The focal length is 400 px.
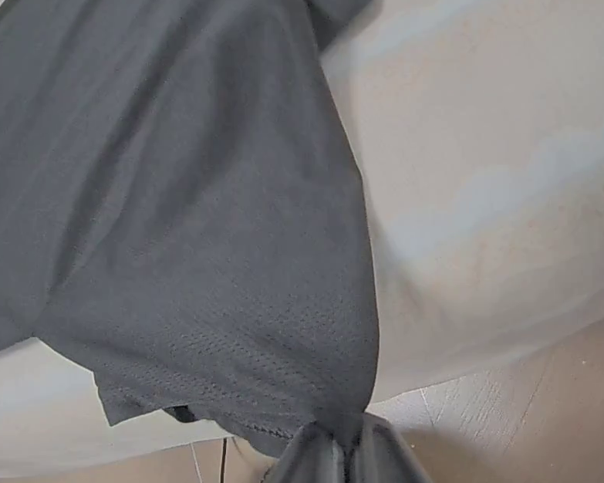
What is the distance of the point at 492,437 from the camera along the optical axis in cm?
44.9

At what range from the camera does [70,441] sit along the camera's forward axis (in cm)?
23.1

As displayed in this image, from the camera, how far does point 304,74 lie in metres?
0.147

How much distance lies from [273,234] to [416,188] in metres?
0.051

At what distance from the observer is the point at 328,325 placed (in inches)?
4.65

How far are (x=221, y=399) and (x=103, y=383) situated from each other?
0.218 feet

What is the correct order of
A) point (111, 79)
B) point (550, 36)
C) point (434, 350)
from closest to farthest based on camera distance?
point (550, 36), point (434, 350), point (111, 79)

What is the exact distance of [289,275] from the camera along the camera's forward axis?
0.129 meters

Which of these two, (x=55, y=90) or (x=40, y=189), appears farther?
(x=55, y=90)

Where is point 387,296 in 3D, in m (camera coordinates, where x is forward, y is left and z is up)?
(0.136, -0.030, -0.019)

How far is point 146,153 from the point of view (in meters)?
0.173

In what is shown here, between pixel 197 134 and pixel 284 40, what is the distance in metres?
0.052

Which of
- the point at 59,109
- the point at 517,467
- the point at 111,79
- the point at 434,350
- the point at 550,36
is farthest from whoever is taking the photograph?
the point at 517,467

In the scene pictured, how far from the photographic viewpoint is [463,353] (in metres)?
0.172

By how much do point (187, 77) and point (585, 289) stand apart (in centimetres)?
19.4

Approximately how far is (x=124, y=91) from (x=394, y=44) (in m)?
0.138

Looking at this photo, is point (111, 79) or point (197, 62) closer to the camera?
point (197, 62)

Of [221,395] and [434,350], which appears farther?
[434,350]

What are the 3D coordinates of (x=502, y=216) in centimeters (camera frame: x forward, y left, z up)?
(12.0, -6.5, 0.8)

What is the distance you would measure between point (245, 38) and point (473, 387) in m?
0.486

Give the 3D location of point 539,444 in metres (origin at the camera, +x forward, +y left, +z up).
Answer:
(0.420, -0.290, -0.259)

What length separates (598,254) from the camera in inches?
4.78

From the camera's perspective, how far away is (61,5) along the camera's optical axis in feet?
0.931
